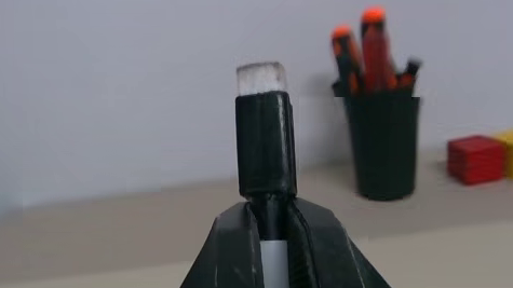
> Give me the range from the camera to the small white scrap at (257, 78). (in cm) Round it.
about 11 centimetres
